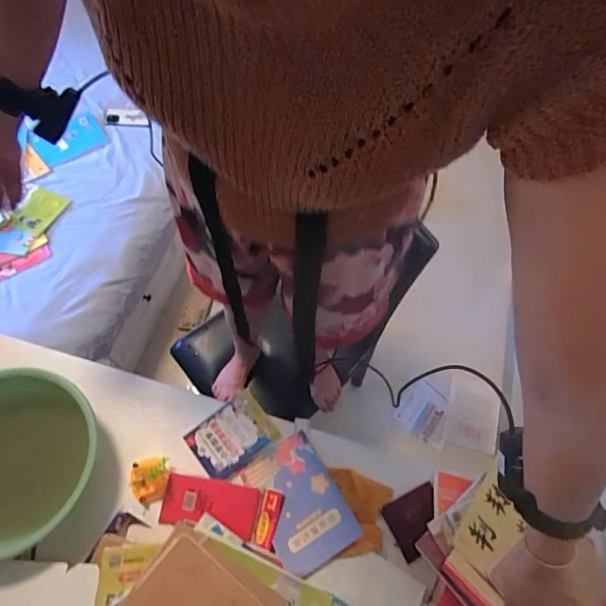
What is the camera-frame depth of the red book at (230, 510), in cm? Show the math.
Edges: (164, 495), (278, 521)
Real size across the line of sight ≈ 20.4 cm
Size in the image = √((278 − 164)² + (521 − 495)²) = 117 px
Focal length ≈ 430 px
Distance = focal length × real size ÷ size in the image = 430 × 20.4 ÷ 117 = 75.0 cm
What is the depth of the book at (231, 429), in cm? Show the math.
Edges: (201, 467), (267, 414)
Real size across the line of sight ≈ 15.8 cm
Size in the image = √((267 − 201)² + (467 − 414)²) = 85 px
Distance = focal length × real size ÷ size in the image = 430 × 15.8 ÷ 85 = 79.9 cm
